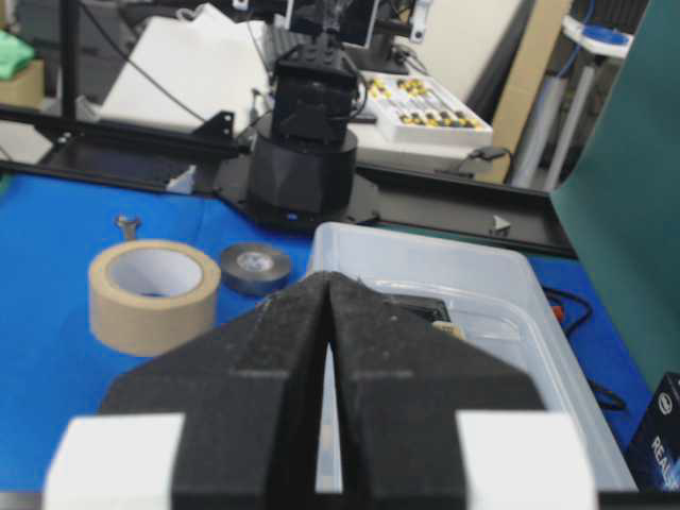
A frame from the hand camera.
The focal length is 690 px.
Please tell me the depth of the spot at pixel x=496, y=482 as seen from the camera.
8 cm.

how far is the spot at pixel x=129, y=490 from the spot at pixel x=522, y=384 in real life
5 cm.

Which one is closer up, the spot at pixel x=498, y=373 or the spot at pixel x=328, y=79?
The spot at pixel x=498, y=373.

How far does the spot at pixel x=206, y=390 sit from the spot at pixel x=496, y=482?
4 cm.

i need the depth for the spot at pixel x=206, y=390
8 cm.

What's the z-distance of the spot at pixel x=129, y=490 from the camera?
8 cm.

The spot at pixel x=522, y=384 is how far from the camera?
9 cm.

